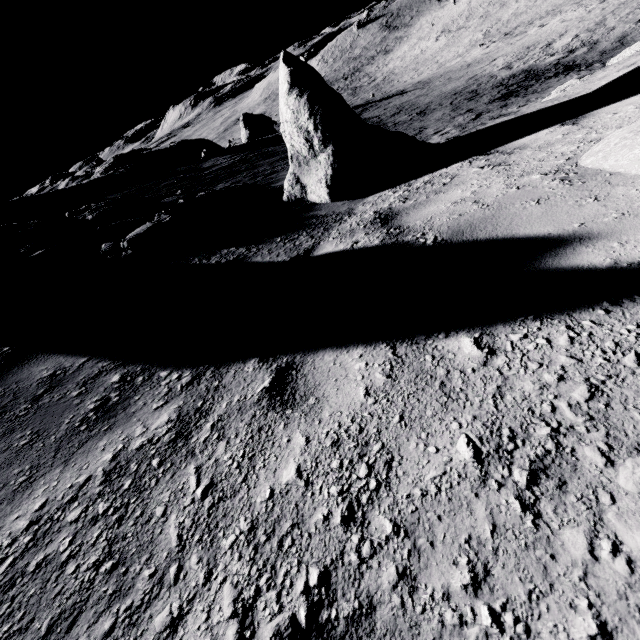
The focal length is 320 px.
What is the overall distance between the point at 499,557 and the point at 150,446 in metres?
1.79

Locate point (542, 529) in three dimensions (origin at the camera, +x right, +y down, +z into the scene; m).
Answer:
(0.65, 0.61, 0.93)

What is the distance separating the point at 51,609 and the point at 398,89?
39.7 metres

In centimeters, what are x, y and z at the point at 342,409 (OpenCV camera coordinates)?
(11, 44, 159)

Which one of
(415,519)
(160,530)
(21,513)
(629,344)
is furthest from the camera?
(21,513)

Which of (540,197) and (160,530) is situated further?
(540,197)

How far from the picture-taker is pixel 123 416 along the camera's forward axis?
7.20 feet

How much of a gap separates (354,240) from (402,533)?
3069 millimetres

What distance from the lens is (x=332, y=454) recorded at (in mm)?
1399

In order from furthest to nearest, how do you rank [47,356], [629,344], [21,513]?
[47,356] > [21,513] > [629,344]

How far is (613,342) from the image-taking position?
1.32 meters

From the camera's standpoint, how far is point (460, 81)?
21.4 m

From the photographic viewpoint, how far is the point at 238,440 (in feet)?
5.53

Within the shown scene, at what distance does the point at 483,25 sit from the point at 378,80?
1715 centimetres

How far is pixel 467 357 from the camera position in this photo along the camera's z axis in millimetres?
1554

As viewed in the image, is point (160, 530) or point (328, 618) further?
point (160, 530)

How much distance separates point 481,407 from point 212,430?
1403 mm

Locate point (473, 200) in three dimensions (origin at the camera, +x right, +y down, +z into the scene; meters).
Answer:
(1.51, -1.18, 3.15)

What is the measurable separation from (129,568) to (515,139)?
20.6 feet

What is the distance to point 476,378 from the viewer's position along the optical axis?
144 cm

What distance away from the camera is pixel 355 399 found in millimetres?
1607

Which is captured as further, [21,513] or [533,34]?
[533,34]

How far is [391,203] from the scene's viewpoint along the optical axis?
4.51m
